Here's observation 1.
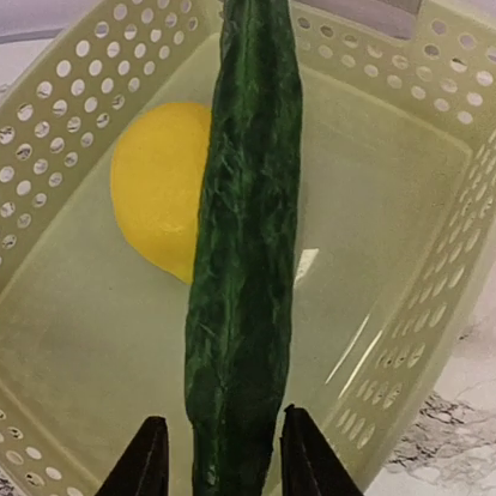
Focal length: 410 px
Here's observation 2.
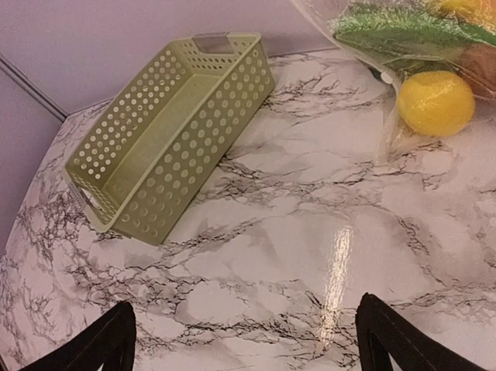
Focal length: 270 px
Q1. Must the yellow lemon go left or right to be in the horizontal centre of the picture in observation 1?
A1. right

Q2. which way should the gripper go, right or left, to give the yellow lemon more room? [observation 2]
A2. left

